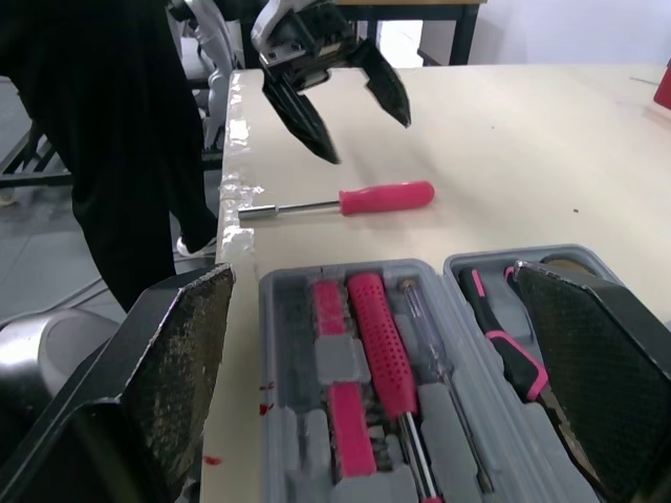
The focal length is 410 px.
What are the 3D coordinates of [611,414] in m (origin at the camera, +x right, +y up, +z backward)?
(0.046, -0.027, -0.067)

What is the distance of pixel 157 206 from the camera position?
0.898m

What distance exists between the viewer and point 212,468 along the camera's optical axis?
0.203 meters

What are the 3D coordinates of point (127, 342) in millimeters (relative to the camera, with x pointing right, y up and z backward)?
(-32, -13, -62)

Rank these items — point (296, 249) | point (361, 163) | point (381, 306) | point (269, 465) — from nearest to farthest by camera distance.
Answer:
point (269, 465), point (381, 306), point (296, 249), point (361, 163)

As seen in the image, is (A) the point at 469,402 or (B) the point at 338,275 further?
(B) the point at 338,275

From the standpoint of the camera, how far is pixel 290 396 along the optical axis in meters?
0.222

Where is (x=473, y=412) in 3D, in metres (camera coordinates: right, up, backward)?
(0.069, -0.081, -0.206)

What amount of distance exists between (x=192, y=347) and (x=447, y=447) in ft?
0.528

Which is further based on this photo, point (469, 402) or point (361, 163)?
point (361, 163)

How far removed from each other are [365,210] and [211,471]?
0.235 metres

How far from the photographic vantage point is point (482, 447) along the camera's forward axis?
19.3 centimetres

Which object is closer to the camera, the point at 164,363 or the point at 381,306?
the point at 164,363

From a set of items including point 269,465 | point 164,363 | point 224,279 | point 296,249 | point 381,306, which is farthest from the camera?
point 296,249

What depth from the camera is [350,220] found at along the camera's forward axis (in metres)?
0.366

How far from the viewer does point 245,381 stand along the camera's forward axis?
0.787 feet

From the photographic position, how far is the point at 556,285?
0.084 meters

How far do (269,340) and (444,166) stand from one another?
0.968 ft

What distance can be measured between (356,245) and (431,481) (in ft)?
0.639

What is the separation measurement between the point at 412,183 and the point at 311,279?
15.5 centimetres

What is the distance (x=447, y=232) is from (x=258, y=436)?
229 millimetres

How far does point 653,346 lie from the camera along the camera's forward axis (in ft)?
0.201

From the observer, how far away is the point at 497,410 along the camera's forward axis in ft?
0.675
